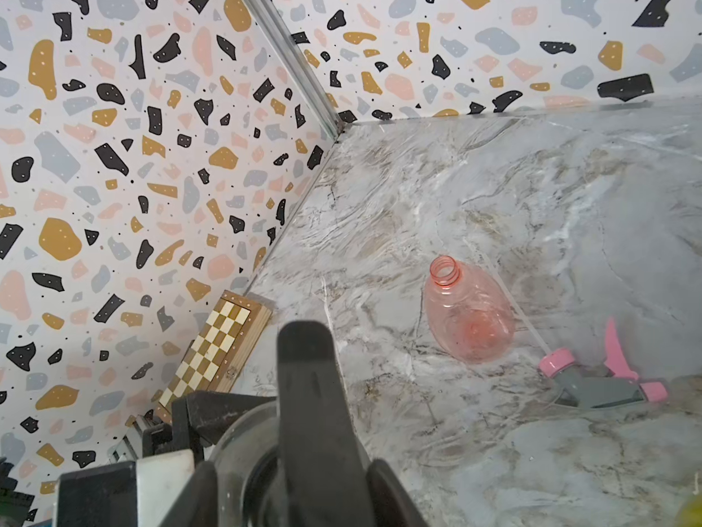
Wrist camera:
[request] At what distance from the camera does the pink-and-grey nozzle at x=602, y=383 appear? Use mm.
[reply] 389
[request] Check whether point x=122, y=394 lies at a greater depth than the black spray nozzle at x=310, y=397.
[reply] Yes.
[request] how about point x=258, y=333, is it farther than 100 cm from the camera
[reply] No.
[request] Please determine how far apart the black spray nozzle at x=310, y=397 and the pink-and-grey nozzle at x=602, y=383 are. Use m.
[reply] 0.391
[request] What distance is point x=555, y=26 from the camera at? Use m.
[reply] 0.547
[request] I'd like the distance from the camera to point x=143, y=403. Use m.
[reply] 0.691
